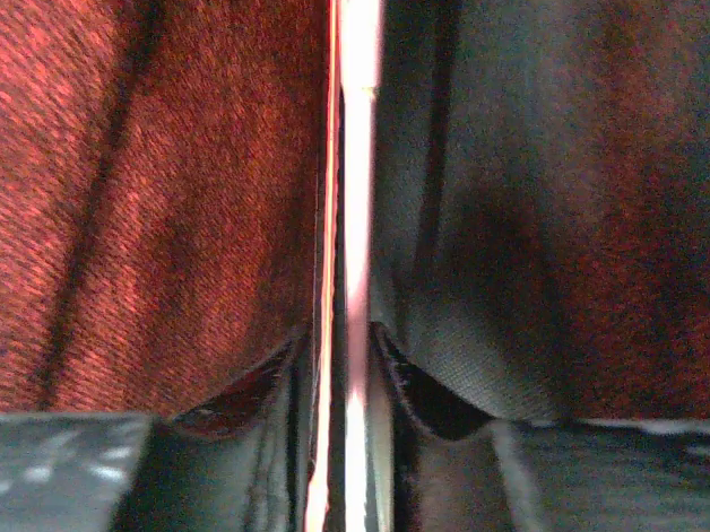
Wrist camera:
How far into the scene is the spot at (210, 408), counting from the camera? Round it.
Approximately 8 centimeters.
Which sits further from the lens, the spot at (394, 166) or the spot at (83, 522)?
It would be the spot at (394, 166).
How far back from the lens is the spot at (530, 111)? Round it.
12 centimeters from the camera.
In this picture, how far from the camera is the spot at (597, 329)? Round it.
11 centimeters or so.
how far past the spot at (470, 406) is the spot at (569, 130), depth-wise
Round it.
Just about 3 centimeters.
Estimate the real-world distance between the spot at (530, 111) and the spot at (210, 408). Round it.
Best guess: 11 centimeters.
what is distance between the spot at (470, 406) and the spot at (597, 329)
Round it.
That's roughly 5 centimeters.
